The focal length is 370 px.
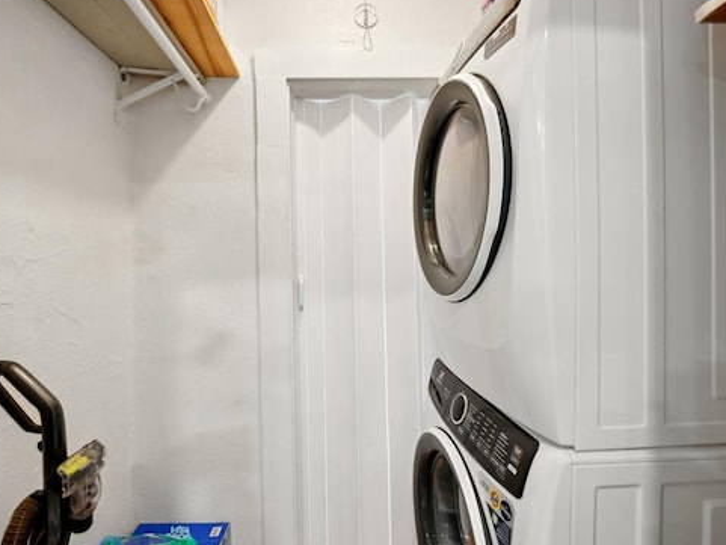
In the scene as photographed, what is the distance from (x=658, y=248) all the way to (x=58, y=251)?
129 cm

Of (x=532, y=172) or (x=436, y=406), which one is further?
(x=436, y=406)

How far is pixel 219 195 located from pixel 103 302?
1.68 feet

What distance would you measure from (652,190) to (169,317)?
137cm

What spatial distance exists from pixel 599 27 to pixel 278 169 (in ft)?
3.13

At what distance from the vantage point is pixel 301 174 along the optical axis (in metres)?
1.37

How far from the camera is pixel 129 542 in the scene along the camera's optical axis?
40.7 inches

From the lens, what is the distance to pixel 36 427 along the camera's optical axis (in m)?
0.59

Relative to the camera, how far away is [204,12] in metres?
0.90

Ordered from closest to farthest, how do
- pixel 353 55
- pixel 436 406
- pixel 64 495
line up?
1. pixel 64 495
2. pixel 436 406
3. pixel 353 55

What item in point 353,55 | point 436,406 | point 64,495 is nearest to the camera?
point 64,495

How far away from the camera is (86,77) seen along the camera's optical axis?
101 centimetres

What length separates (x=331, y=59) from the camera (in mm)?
1251

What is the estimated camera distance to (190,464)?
1296mm

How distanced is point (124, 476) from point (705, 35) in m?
1.85

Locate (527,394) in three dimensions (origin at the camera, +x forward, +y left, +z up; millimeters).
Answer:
(612, -260, -195)

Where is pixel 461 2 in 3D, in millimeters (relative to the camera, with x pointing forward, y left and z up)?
(1340, -353, 991)

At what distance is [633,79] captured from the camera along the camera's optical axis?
0.60 meters

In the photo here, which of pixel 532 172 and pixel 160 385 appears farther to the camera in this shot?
pixel 160 385

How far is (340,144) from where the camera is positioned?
1382 millimetres

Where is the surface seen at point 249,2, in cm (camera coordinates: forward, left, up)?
(127, 41, 98)

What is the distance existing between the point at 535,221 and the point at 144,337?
130 centimetres

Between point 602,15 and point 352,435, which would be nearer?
point 602,15
